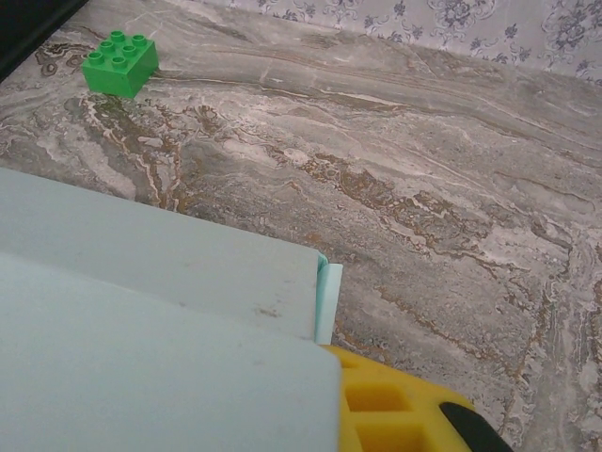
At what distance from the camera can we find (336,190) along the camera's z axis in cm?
22.7

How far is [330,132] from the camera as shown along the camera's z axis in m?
0.261

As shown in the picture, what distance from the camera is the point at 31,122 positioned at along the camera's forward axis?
231 millimetres

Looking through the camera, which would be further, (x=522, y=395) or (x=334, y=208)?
(x=334, y=208)

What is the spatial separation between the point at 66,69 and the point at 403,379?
0.313 m

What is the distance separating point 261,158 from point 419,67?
193mm

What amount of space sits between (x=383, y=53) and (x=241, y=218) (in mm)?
234

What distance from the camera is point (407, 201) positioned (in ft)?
0.753

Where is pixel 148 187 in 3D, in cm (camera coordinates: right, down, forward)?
(-8.9, -2.2, 21.1)

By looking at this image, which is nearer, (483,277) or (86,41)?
(483,277)

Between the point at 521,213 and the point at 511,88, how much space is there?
15.7 centimetres

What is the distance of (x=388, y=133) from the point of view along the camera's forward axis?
268 millimetres

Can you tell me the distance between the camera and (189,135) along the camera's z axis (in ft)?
0.793

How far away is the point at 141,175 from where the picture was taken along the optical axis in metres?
0.216

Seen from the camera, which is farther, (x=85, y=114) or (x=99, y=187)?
(x=85, y=114)

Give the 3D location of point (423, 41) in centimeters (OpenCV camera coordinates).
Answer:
(12.9, -19.6, 38.8)

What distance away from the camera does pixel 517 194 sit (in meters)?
0.245
